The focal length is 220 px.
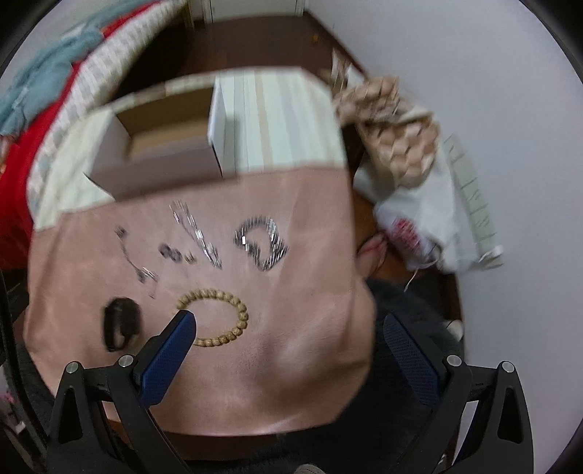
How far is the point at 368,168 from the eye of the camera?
2.240ft

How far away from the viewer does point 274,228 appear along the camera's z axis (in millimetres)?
270

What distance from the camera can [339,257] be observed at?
267 mm

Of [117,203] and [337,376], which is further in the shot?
[117,203]

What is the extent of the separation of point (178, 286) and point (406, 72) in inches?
41.19

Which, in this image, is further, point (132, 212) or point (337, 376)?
point (132, 212)

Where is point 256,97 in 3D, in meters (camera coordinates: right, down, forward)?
(-0.057, -0.254, 0.317)

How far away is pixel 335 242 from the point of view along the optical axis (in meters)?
0.271

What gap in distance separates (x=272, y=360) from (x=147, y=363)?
194mm

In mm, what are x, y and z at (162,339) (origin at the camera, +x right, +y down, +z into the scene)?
(-54, 39, 78)

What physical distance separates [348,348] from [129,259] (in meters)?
0.308

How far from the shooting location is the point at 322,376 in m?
0.231

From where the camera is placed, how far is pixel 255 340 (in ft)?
0.782

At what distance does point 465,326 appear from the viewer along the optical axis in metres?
0.606

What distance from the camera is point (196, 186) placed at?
0.276m

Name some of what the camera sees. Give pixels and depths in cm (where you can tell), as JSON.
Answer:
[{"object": "open box", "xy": [160, 145]}, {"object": "pink cloth", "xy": [291, 218], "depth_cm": 27.4}]

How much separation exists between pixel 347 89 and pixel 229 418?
0.973 metres

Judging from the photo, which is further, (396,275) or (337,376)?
(396,275)
